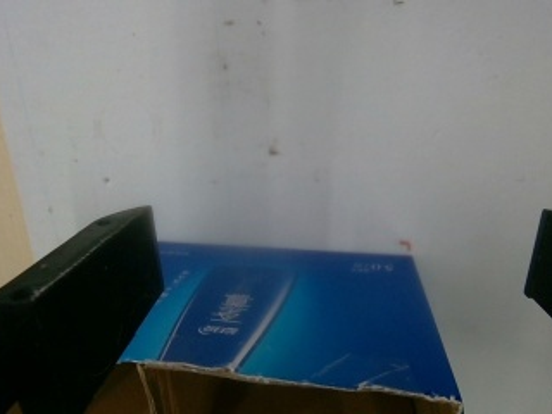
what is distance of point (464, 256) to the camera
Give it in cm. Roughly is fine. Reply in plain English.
Relative to the camera, point (464, 256) sits at a depth of 30 cm.
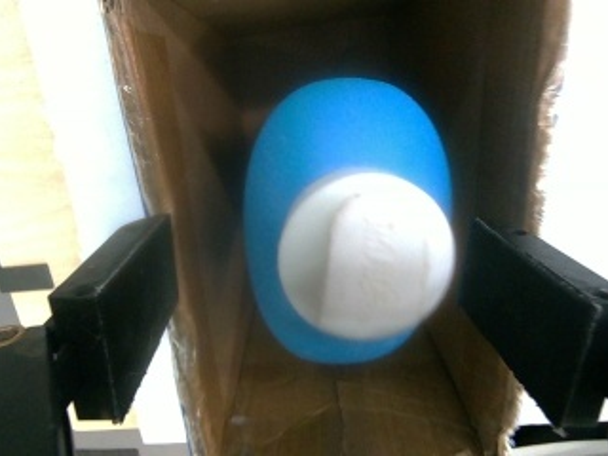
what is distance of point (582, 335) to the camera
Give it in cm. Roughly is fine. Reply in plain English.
Relative to the camera, point (582, 335) sits at a depth of 7 cm.
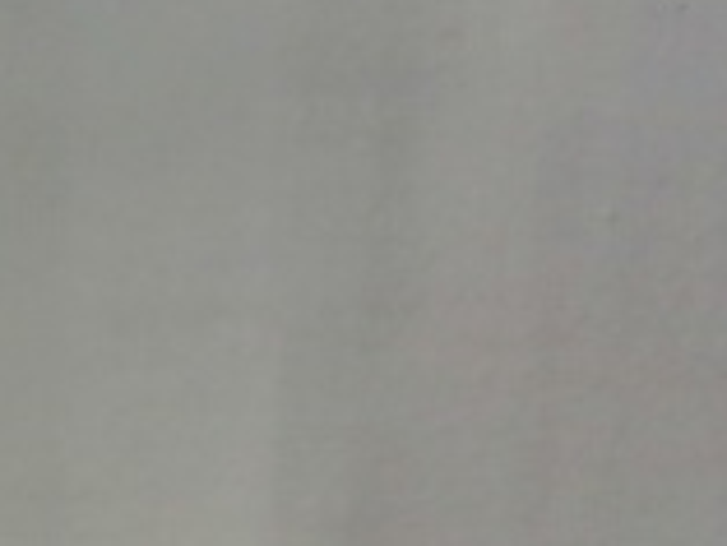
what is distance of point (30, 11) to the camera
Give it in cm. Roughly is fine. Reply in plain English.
Relative to the camera, point (30, 11) sits at a depth of 21 cm.
